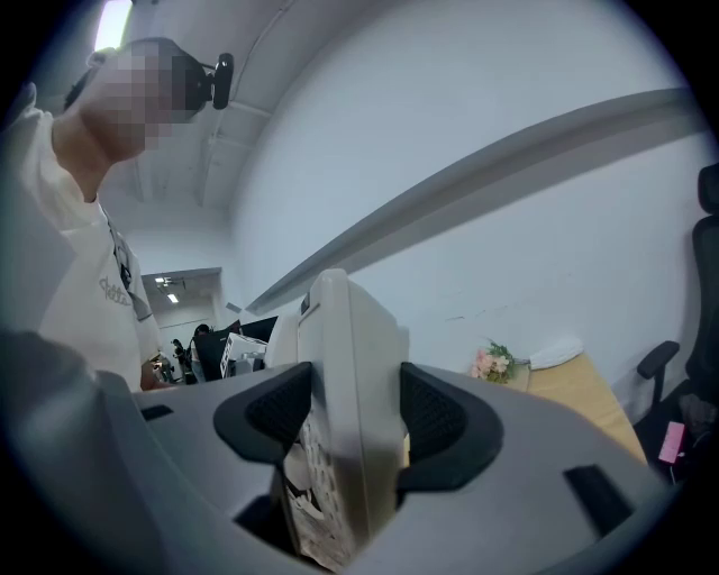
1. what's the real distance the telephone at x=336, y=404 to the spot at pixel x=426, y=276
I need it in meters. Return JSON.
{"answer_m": 0.7}
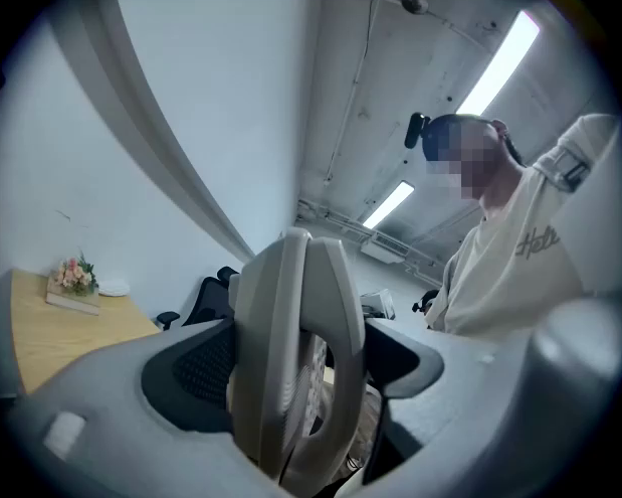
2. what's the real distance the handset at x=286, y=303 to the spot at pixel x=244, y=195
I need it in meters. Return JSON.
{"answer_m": 1.3}
